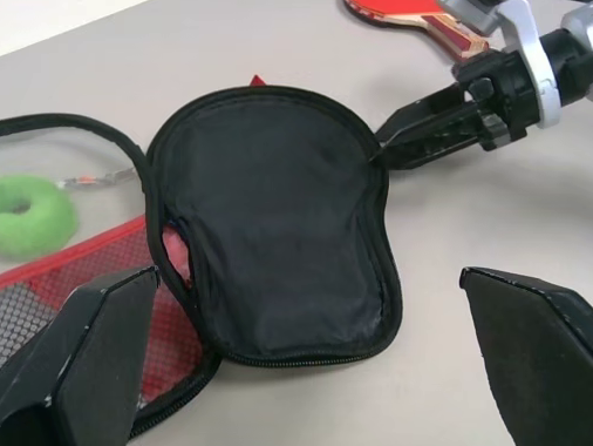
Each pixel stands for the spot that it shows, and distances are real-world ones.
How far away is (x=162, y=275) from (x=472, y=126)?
21.4 centimetres

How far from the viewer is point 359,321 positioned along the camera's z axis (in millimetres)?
252

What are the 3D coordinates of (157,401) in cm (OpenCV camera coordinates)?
(-6.6, 8.5, 21.0)

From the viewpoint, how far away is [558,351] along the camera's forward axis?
0.238ft

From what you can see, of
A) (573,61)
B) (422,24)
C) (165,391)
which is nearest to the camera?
(165,391)

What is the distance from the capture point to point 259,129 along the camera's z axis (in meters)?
0.361

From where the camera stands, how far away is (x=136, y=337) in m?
0.088

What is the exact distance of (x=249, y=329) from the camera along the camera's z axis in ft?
0.781

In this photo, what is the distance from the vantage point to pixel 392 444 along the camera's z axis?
0.712ft

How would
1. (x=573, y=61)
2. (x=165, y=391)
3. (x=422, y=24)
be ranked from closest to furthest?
(x=165, y=391), (x=573, y=61), (x=422, y=24)

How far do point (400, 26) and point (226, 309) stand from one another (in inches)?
17.90

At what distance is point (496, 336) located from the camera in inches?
3.66

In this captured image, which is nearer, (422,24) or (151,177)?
(151,177)

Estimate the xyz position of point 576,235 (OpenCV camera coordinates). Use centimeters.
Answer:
(19.4, 0.9, 32.7)

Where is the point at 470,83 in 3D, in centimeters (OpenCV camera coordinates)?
(10.8, -8.7, 29.6)

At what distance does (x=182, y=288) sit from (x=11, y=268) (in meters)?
0.105

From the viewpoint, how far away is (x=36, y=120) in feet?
1.117

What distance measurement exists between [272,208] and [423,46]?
33.0cm

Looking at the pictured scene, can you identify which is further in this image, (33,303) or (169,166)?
(169,166)

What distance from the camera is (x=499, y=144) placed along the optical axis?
1.012 feet

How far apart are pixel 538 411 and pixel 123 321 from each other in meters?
0.073

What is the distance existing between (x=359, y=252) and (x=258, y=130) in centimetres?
13.5
